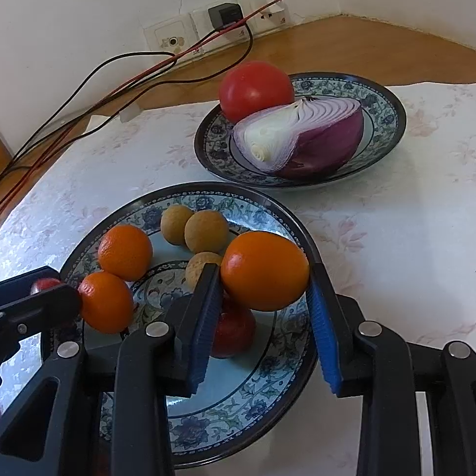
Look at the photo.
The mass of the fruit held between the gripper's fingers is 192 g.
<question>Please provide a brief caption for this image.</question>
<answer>Robotic gripper holding fruit above a patterned plate</answer>
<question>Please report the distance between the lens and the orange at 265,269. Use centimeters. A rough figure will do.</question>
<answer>10 centimeters.</answer>
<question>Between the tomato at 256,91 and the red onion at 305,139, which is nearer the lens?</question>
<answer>The red onion.</answer>
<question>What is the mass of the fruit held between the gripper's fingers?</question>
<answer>192 g</answer>
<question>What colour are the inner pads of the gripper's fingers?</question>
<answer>The inner pads of the gripper's fingers are blue.</answer>
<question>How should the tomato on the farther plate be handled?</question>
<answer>It should be grasped gently around its sides with light, even pressure so that its skin is not bruised or split.</answer>
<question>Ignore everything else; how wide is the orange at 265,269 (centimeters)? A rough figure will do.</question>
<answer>3 centimeters.</answer>
